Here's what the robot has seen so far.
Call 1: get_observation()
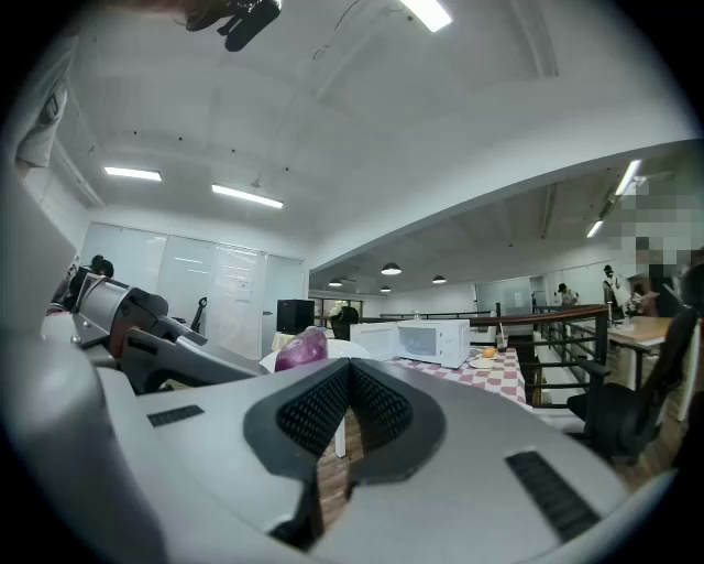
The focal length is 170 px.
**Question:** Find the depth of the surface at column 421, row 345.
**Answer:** It's roughly 3.2 ft from the lens.

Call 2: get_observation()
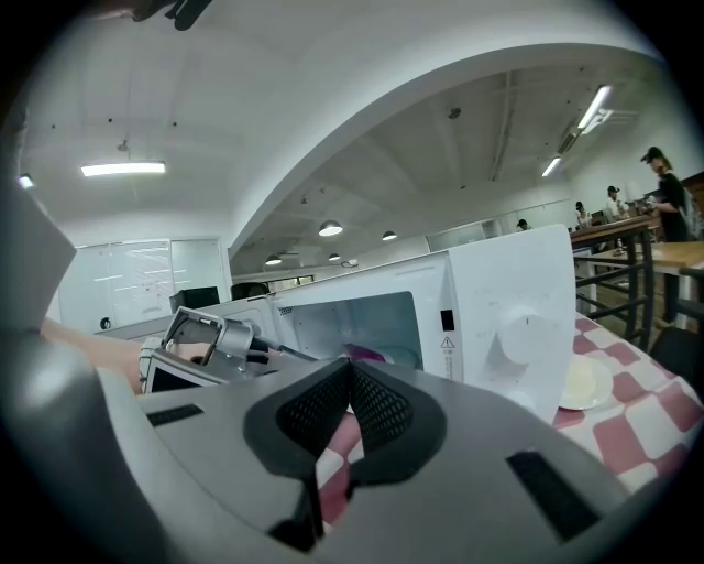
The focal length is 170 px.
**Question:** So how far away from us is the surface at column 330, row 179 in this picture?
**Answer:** Maybe 10.3 ft.

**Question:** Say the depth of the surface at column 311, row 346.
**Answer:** Approximately 1.3 ft.

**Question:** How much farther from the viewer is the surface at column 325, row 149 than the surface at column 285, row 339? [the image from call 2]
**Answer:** The surface at column 325, row 149 is 2.8 ft farther back.

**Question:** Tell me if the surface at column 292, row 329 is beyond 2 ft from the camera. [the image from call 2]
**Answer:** no

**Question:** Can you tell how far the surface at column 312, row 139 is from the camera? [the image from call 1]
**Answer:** I'd estimate 7.1 ft.

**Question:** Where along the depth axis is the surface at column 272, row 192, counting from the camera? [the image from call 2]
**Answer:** It's roughly 5.4 ft from the lens.

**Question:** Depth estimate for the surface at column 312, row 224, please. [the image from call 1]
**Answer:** Close to 14.2 ft.

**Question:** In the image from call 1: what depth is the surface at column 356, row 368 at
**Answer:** The camera is 0.3 ft from the surface at column 356, row 368.

